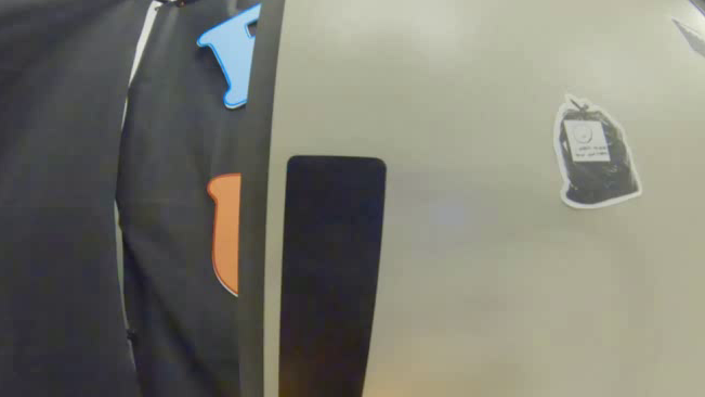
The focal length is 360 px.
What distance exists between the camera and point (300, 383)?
0.10 m

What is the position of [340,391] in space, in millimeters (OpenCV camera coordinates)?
(-3, 73, 101)

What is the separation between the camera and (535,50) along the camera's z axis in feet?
0.45

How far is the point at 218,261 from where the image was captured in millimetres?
708

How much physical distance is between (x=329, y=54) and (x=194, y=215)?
69.0 cm

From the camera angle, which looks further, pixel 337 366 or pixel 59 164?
pixel 59 164

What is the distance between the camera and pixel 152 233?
2.437ft

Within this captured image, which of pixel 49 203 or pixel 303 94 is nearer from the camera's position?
pixel 303 94

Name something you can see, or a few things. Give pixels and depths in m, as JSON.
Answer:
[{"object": "cabinet door", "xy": [524, 310], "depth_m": 0.129}]

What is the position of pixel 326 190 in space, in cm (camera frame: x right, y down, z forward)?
(-0.8, -0.3, 10.6)

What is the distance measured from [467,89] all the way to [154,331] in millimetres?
908

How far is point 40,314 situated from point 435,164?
803 mm

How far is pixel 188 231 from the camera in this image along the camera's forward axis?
73.3 centimetres

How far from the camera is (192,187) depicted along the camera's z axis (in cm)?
74.9

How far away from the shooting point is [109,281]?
2.242 feet

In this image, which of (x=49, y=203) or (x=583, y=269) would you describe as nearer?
(x=583, y=269)

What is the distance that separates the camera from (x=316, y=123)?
0.494 feet

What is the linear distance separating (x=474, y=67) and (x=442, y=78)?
0.057 ft
